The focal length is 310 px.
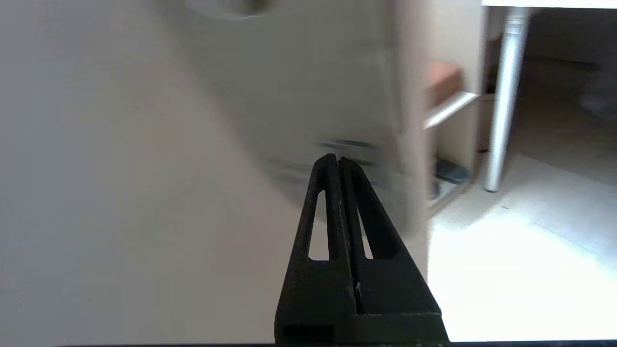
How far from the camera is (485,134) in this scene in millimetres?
1345

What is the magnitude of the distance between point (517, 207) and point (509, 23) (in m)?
0.65

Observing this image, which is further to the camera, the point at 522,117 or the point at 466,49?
the point at 522,117

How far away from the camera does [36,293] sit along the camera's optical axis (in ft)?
0.62

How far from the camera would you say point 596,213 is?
3.487ft

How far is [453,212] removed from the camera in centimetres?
121.4

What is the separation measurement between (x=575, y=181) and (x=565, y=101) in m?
0.57

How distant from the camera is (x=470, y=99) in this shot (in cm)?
102.1

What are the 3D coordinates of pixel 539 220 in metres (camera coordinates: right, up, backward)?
(0.821, -0.140, -1.099)

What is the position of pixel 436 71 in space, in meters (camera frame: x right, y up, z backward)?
(0.416, 0.352, -1.006)

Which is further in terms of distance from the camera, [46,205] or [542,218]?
[542,218]

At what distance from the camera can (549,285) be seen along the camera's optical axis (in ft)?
3.08

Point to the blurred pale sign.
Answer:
(299, 97)

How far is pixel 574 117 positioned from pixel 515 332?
3.647 ft

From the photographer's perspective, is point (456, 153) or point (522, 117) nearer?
point (456, 153)

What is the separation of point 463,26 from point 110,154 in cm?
104.6

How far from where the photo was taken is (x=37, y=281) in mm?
185

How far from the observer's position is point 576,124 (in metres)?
1.38
